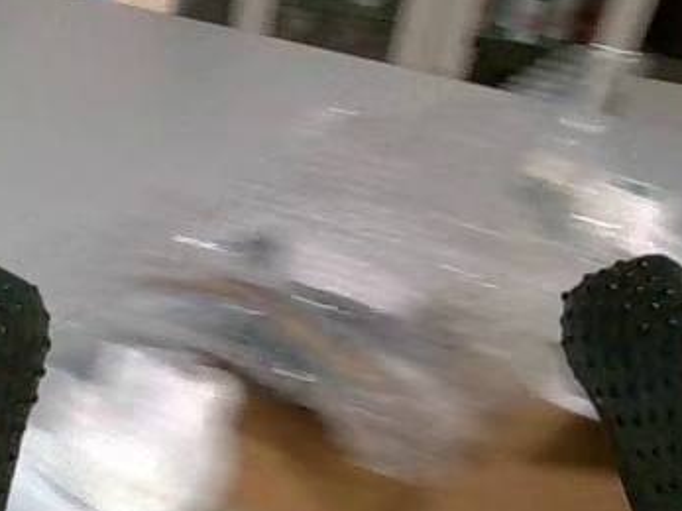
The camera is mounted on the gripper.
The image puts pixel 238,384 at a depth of 9 inches.
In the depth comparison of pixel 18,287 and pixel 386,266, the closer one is pixel 18,287.
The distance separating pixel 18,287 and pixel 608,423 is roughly 3 inches.
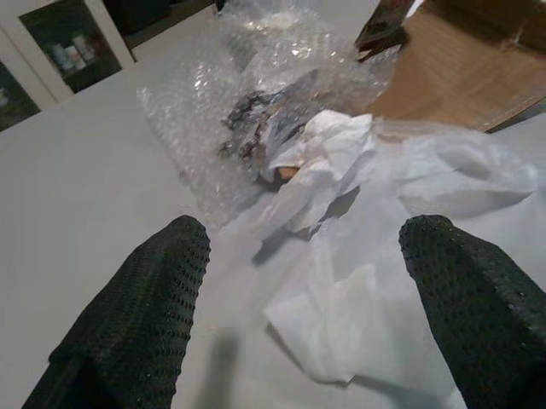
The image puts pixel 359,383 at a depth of 5 inches.
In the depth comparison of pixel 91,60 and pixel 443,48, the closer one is pixel 443,48.
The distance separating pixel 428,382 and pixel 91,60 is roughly 54 inches.
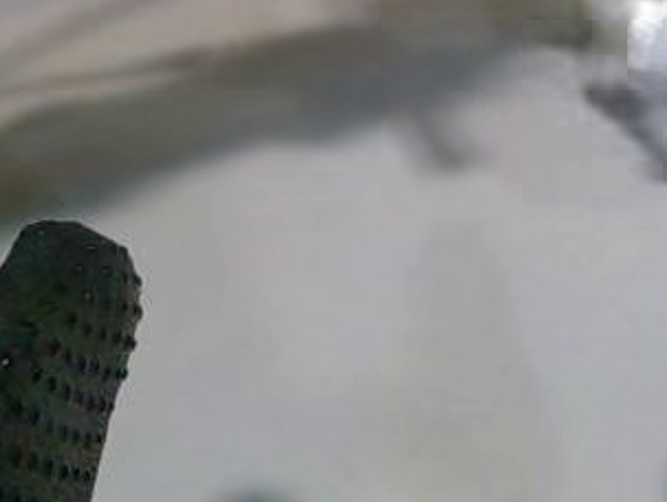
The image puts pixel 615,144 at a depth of 8 inches.
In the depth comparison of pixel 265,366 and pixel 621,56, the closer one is pixel 265,366.
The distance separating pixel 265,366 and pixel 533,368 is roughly 2 inches.
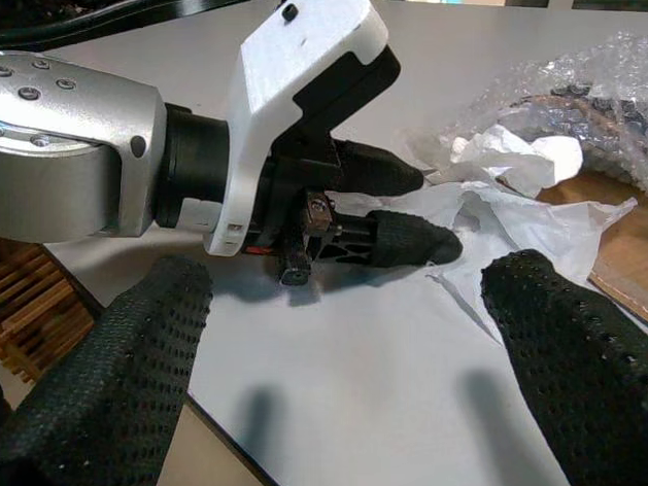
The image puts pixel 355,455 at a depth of 5 inches.
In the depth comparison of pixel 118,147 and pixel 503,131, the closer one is pixel 118,147.
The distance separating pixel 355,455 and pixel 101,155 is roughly 5 inches.
